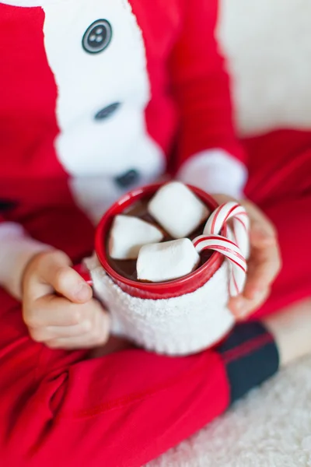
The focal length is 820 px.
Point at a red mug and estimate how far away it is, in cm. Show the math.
Location: (162, 302)
Endpoints: (96, 233), (217, 341)
Size in pixels = √((217 - 96)² + (341 - 233)²) = 162 px
Real size ≈ 10.8 cm
Distance = focal length · real size / size in pixels = 820 · 10.8 / 162 = 54.7 cm
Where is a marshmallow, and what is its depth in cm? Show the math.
Location: (166, 261)
Endpoints: (137, 268), (197, 253)
Size in pixels = √((197 - 137)² + (268 - 253)²) = 62 px
Real size ≈ 3.9 cm
Distance = focal length · real size / size in pixels = 820 · 3.9 / 62 = 51.6 cm
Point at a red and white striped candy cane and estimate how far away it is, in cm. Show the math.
Location: (229, 254)
Endpoints: (206, 235), (244, 284)
Size in pixels = √((244 - 206)² + (284 - 235)²) = 62 px
Real size ≈ 3.9 cm
Distance = focal length · real size / size in pixels = 820 · 3.9 / 62 = 51.6 cm
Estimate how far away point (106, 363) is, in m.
0.607
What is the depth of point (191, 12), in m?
0.658
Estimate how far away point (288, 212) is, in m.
0.687
